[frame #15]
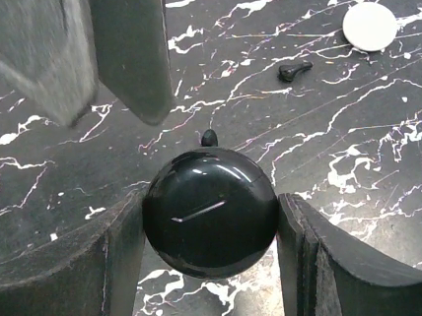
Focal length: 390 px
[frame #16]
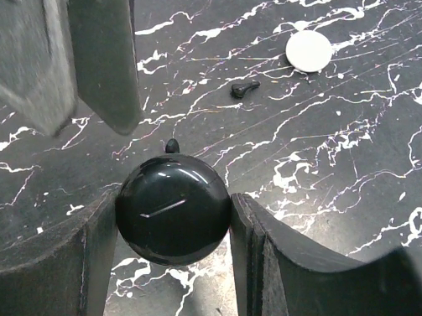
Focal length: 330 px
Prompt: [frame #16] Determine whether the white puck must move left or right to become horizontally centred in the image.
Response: left

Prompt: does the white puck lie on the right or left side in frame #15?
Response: right

